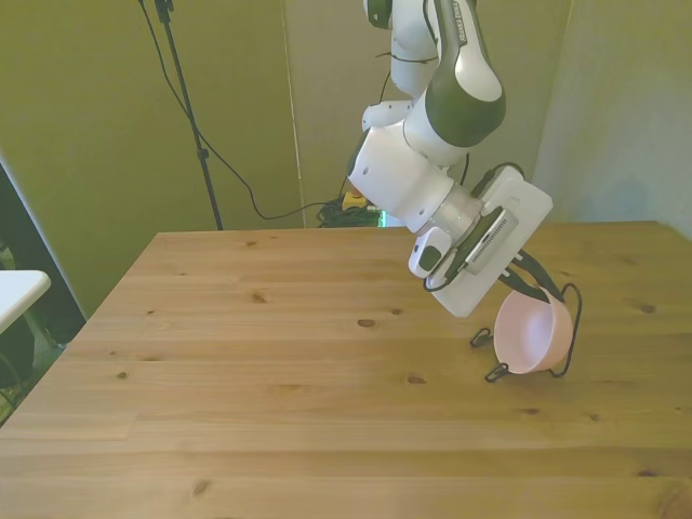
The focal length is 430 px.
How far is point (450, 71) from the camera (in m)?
0.50
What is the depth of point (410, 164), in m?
0.53
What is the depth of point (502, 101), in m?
0.50
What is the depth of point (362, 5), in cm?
81.3
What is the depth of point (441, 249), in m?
0.55
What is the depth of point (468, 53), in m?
0.52
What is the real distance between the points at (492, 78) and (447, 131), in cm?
7.9
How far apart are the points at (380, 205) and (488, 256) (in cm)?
15.6
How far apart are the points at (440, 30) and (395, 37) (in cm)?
14.6
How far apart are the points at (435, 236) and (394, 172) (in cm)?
9.5
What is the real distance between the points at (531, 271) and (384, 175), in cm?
23.5
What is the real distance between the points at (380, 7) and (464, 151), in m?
0.40
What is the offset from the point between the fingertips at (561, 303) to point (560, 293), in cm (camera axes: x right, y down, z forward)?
-0.8, -1.4, -1.2
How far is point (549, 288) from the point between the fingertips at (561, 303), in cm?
3.3
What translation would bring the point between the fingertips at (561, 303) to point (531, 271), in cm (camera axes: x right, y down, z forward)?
-4.7, -4.3, -1.4
